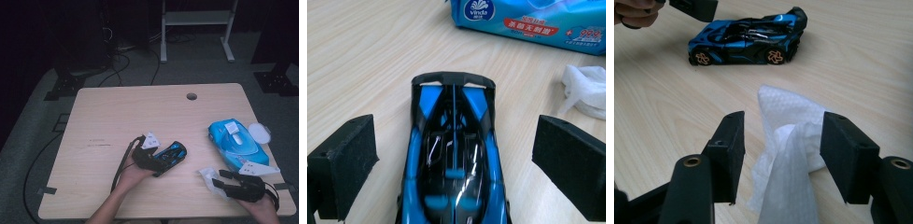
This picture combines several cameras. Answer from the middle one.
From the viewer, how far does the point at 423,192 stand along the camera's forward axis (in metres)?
0.120

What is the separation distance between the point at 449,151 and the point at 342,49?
188mm

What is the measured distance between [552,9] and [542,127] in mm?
183

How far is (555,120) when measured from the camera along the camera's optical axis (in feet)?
0.307

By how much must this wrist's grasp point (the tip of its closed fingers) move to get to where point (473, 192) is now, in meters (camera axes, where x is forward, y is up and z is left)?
(0.008, -0.041, -0.012)

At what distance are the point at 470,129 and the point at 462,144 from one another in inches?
0.60

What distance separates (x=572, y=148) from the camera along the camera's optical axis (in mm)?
81

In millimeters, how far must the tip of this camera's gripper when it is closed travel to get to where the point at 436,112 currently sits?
40

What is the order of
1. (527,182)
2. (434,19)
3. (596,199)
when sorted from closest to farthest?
1. (596,199)
2. (527,182)
3. (434,19)

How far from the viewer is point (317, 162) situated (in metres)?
0.059

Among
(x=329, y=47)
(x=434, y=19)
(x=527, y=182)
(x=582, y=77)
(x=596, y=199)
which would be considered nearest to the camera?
(x=596, y=199)

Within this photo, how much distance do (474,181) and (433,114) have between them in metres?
0.055

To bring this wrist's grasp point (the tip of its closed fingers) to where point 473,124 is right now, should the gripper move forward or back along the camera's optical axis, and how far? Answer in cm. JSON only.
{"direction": "forward", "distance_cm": 3.6}

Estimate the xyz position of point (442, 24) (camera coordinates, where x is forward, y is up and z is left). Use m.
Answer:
(0.274, 0.119, 0.019)

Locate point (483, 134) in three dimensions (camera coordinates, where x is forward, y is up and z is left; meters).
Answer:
(0.146, -0.016, -0.018)

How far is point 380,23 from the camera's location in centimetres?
26.3

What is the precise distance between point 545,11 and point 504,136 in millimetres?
148

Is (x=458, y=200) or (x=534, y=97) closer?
(x=458, y=200)

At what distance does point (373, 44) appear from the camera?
9.30 inches

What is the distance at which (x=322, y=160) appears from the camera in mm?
59

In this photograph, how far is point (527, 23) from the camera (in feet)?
0.779

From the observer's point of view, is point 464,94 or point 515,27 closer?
point 464,94

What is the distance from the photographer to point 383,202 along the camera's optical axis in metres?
0.135

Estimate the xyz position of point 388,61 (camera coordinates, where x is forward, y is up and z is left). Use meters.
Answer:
(0.220, 0.056, 0.077)

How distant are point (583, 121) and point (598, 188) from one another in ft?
0.476

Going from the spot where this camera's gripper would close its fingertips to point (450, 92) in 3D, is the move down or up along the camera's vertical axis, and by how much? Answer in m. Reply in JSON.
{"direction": "up", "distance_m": 0.023}

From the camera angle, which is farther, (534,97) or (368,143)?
(534,97)
